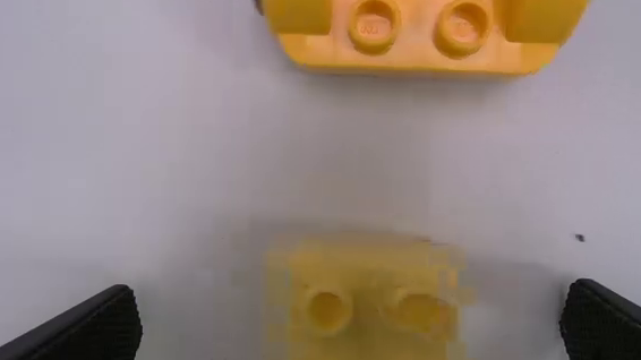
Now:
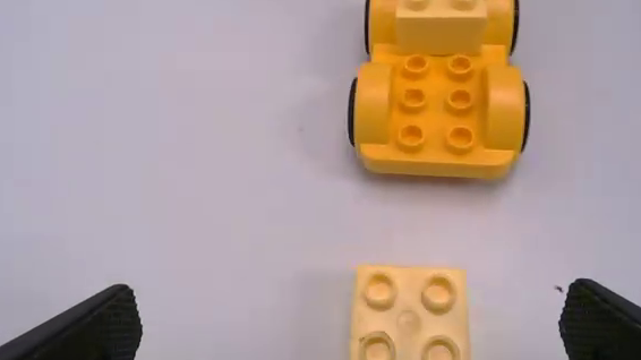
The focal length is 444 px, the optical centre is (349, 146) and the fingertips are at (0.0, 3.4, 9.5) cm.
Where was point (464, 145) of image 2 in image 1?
[470, 37]
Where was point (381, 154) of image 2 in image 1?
[317, 55]
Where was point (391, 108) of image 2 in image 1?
out of view
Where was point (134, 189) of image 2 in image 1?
out of view
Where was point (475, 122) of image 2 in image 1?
out of view
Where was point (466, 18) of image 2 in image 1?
out of view
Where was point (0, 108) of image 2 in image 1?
out of view
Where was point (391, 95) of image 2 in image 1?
out of view
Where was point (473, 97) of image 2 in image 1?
out of view
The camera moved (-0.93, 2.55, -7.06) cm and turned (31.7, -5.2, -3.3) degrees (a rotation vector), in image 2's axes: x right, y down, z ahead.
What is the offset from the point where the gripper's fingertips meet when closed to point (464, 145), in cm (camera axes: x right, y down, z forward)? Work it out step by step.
In image 1: (470, 37)
Lens distortion: small
Without the rotation = (470, 37) rotated by (-31.7, 5.2, 3.3) degrees = (518, 299)
Disparity in y = 299 - 145 = 154 px
Pixels from centre = 299 - 146 = 153 px
Depth = (focal length × move down - pixels from centre × move ahead) / disparity = (444 × 2.55 - 153 × (-7.06)) / 154 = (1132.2 - (-1080.18)) / 154 = 2212.38 / 154 = 14.4 cm
Right of the camera = (x - centre x) × depth / focal length = (464 - 349) × 14.4 / 444 = 3.7 cm
Down from the camera = (y - centre y) × depth / focal length = (145 - 146) × 14.4 / 444 = 0.0 cm
From the fingertips = (right, down, depth) - fingertips = (3.7, 0.0, 14.4) - (0.0, 3.4, 9.5) = (3.7, -3.4, 4.9) cm
Between the fingers? no
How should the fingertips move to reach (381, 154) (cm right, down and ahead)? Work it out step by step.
In image 1: (317, 55)
Lens distortion: small
Without the rotation = (317, 55) rotated by (-31.7, 5.2, 3.3) degrees = (356, 308)
Disparity in y = 308 - 154 = 154 px
Pixels from centre = 308 - 146 = 162 px
Depth = (focal length × move down - pixels from centre × move ahead) / disparity = (444 × 2.55 - 162 × (-7.06)) / 154 = (1132.2 - (-1143.72)) / 154 = 2275.92 / 154 = 14.8 cm
Right of the camera = (x - centre x) × depth / focal length = (381 - 349) × 14.8 / 444 = 1.1 cm
Down from the camera = (y - centre y) × depth / focal length = (154 - 146) × 14.8 / 444 = 0.3 cm
From the fingertips = (right, down, depth) - fingertips = (1.1, 0.3, 14.8) - (0.0, 3.4, 9.5) = (1.1, -3.1, 5.3) cm
Between the fingers? no
